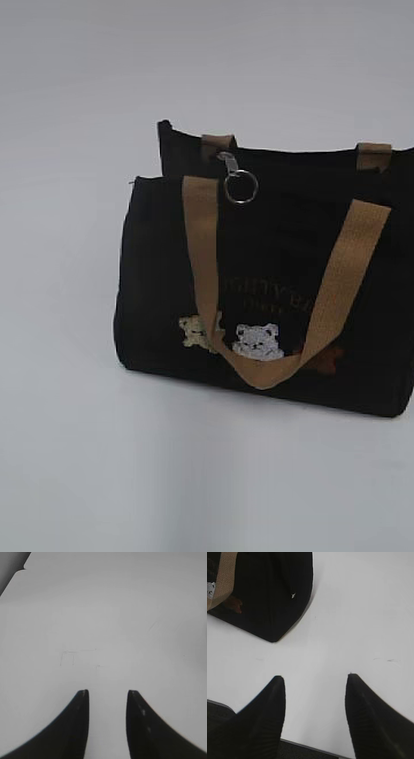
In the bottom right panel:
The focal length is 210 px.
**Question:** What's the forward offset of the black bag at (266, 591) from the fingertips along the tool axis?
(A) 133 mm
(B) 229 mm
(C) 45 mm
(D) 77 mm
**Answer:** B

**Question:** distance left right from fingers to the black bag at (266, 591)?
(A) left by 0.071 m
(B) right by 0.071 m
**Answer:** A

